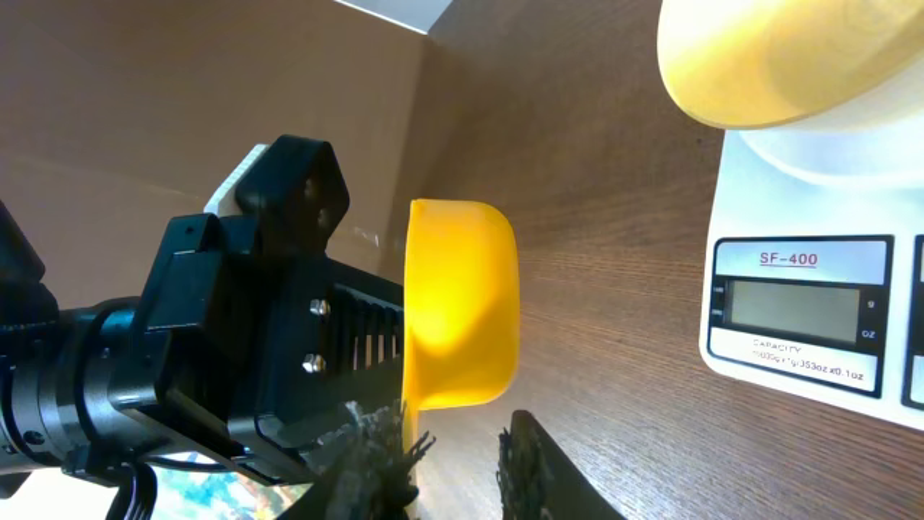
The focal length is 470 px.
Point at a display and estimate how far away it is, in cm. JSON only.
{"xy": [803, 309], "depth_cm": 18.2}
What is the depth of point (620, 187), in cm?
32.2
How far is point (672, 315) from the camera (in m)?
0.26
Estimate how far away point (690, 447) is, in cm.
23.5
